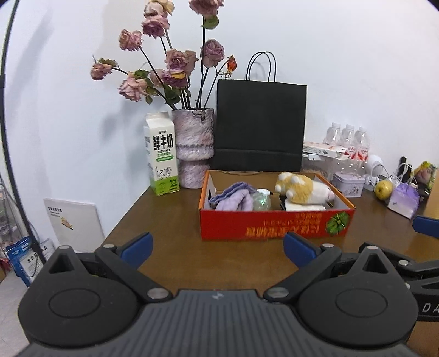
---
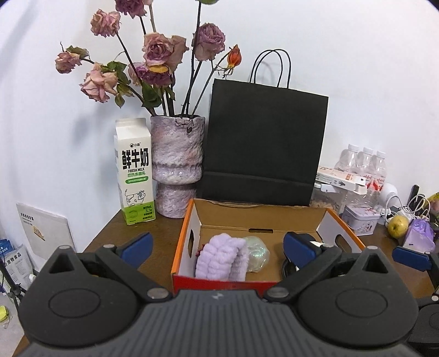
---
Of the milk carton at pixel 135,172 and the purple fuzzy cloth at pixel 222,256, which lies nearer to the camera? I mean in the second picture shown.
purple fuzzy cloth
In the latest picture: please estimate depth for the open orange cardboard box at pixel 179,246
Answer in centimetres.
28.0
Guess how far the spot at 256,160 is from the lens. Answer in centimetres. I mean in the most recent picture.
43.4
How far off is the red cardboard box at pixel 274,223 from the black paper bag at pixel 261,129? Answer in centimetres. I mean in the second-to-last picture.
29.0
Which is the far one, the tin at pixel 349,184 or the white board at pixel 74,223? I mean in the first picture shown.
white board
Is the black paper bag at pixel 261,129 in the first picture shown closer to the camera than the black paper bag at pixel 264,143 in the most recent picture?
no
